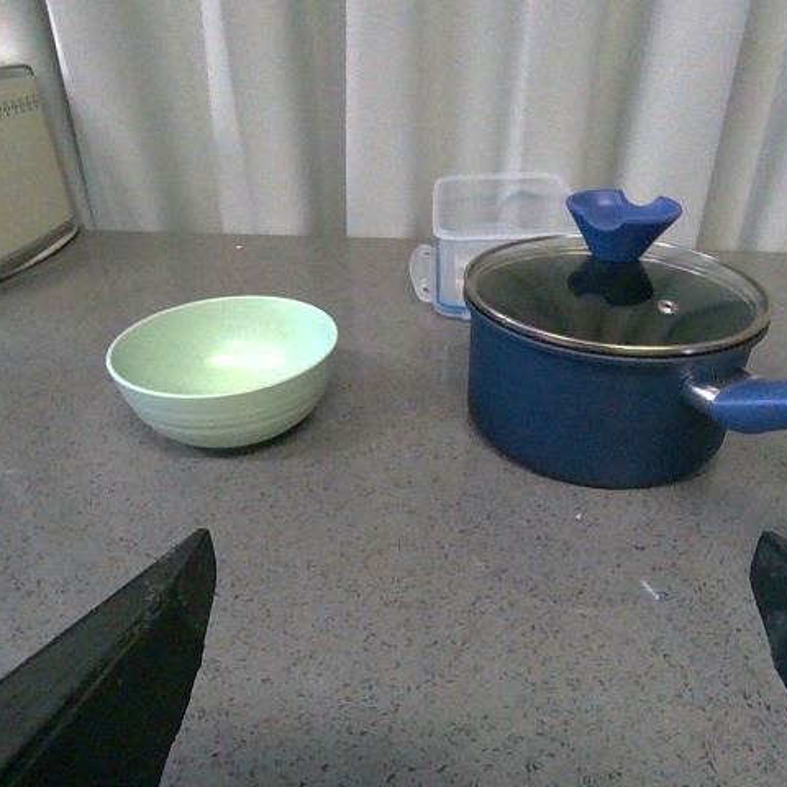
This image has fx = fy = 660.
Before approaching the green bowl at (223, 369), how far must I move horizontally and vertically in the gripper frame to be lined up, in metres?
0.14 m to the left, 0.14 m down.
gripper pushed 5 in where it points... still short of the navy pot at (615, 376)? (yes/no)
Yes.
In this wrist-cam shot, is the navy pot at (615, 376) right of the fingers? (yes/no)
Yes.
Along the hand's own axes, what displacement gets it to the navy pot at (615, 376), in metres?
0.09 m to the right, 0.08 m down, 0.21 m forward.
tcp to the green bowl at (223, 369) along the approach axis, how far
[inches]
Roughly 13 in.
